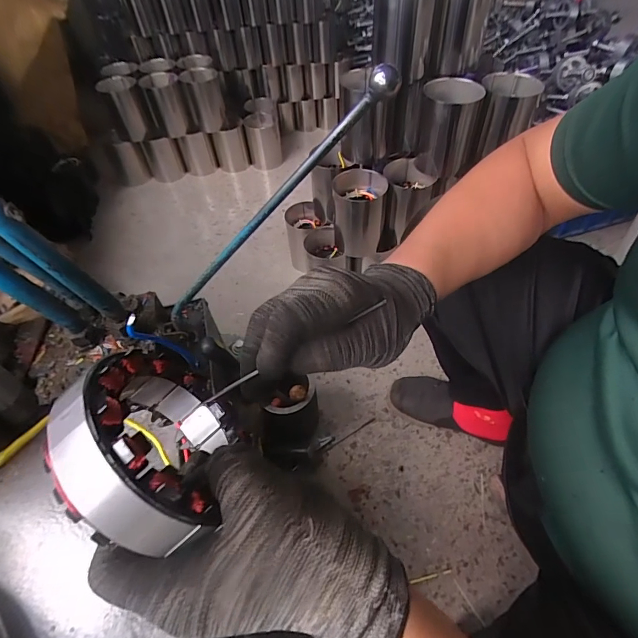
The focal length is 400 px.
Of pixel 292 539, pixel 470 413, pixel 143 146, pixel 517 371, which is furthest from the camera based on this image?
pixel 143 146

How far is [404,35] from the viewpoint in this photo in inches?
29.09

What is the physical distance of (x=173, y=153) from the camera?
141.4cm

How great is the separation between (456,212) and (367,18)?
1.472 metres

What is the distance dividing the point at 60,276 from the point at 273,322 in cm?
34.3

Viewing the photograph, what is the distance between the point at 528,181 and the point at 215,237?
3.412ft

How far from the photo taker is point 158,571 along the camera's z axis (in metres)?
0.197

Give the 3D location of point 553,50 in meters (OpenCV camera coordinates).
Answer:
(0.730, -0.835, 1.181)

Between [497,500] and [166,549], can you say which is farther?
[497,500]

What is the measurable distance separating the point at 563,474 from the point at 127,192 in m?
1.527

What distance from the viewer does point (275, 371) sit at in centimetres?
26.3

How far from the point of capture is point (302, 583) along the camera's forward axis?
19.4 cm

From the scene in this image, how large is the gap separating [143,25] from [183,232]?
0.696 m

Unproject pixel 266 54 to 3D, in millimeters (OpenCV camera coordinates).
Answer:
(-185, -946, 1414)

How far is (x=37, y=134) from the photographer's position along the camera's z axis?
1.266 meters

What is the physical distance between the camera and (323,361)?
26.6 cm

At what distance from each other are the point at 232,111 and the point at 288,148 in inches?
11.86

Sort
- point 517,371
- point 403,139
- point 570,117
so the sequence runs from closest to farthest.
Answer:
point 570,117 < point 517,371 < point 403,139

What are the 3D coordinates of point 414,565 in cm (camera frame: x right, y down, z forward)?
(16.6, 42.6, 70.0)

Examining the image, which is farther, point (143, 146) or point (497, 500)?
point (143, 146)

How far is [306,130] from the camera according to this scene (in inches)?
65.21

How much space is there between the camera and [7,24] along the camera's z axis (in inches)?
46.65

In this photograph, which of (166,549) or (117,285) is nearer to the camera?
(166,549)
